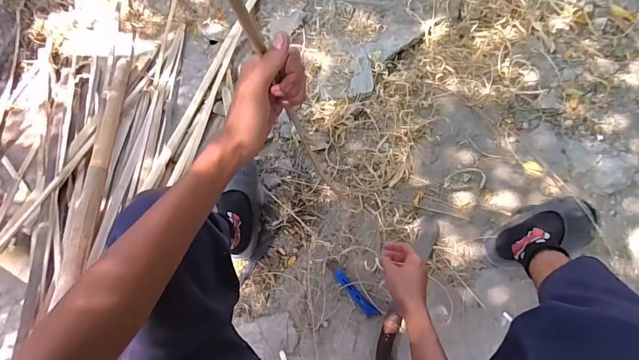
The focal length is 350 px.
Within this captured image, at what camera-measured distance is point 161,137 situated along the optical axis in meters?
1.155

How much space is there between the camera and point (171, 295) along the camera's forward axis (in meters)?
0.400

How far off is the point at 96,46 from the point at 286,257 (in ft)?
3.924

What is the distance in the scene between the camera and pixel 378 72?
110.0 centimetres

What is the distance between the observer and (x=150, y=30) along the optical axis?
1.456 meters

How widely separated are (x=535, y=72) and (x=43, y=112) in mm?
1664

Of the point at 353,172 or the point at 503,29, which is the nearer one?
the point at 353,172

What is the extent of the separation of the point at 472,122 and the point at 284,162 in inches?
22.98

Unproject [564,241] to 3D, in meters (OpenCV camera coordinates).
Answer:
(0.602, 0.152, 0.872)

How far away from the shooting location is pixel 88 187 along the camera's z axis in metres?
0.997

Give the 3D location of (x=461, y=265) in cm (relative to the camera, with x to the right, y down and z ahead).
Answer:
(35.7, 21.4, 88.9)

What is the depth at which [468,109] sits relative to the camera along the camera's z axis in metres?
1.104

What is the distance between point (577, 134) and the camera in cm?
105.2

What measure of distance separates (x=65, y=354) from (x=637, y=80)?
4.999 feet

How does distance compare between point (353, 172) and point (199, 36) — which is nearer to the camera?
point (353, 172)

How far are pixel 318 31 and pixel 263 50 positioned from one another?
943 mm

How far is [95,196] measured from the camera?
1.007m

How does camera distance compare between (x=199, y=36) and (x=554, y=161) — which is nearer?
(x=554, y=161)

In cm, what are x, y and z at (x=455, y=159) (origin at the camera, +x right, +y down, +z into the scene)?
(40.1, -6.0, 104.1)

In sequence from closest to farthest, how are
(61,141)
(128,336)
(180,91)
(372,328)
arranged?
(128,336) < (372,328) < (61,141) < (180,91)

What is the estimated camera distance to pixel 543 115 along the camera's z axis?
1.071 m

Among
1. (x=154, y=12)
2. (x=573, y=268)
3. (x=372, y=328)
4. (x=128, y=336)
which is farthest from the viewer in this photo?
(x=154, y=12)

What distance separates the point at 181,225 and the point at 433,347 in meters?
0.387
